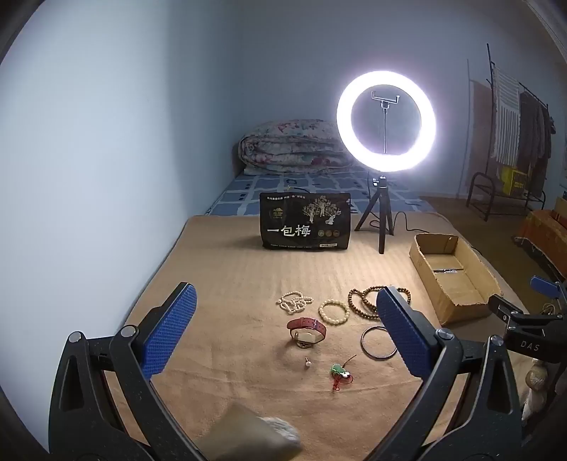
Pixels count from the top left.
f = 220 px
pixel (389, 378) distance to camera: 24.7 centimetres
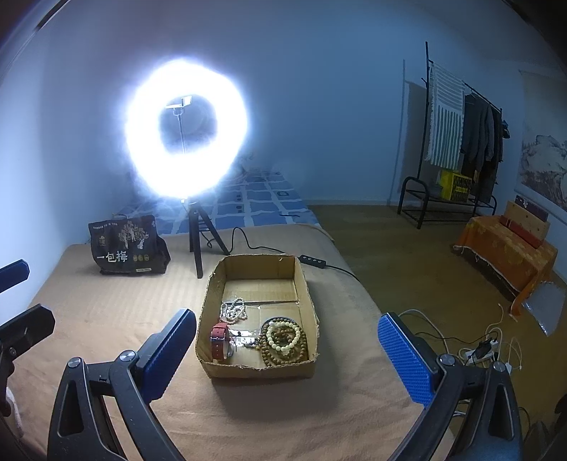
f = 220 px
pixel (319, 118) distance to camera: 162.9 centimetres
